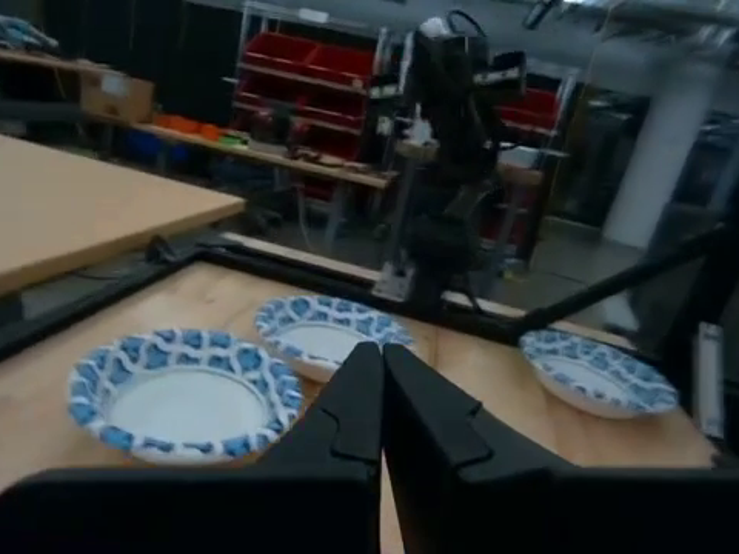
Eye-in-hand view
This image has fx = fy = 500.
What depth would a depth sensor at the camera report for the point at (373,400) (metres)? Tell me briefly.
Maybe 0.077 m.

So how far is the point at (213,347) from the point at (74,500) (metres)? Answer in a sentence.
That's roughly 0.458 m.

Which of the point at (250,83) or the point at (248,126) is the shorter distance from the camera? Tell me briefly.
Closer: the point at (248,126)

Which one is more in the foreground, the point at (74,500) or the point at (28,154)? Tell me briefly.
Looks like the point at (74,500).

